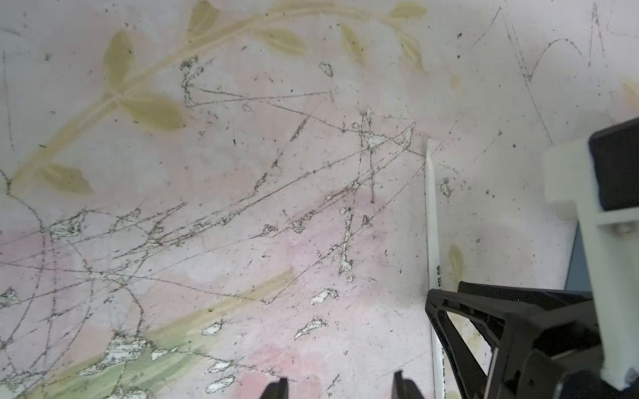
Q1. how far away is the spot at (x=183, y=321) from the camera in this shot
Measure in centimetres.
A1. Estimated at 18.6 centimetres.

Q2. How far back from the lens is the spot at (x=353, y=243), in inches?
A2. Depth: 8.5 inches.

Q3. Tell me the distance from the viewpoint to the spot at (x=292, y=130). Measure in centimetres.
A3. Its depth is about 20.2 centimetres.

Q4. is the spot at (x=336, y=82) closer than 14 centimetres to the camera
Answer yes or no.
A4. No

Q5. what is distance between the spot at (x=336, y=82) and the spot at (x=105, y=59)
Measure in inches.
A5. approx 4.7 inches

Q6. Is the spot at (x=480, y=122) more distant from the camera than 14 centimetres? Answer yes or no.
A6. Yes

